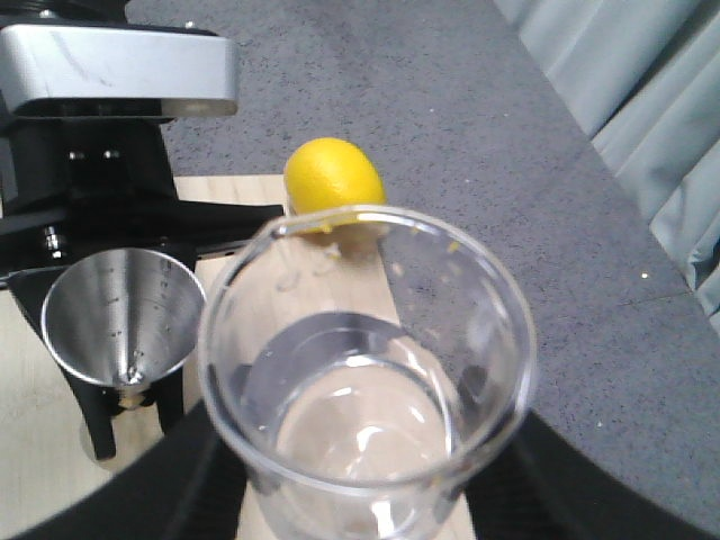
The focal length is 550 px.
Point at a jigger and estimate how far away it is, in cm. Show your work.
Pixel: (124, 316)
Endpoints: (58, 276), (187, 357)
Size in the image = √((187 - 58)² + (357 - 276)²) = 152 px
Physical size ≈ 4.7 cm
Distance = focal length · physical size / size in the image = 550 · 4.7 / 152 = 17.0 cm
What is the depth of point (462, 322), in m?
0.113
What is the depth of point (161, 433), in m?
0.308
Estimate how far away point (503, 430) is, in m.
0.088
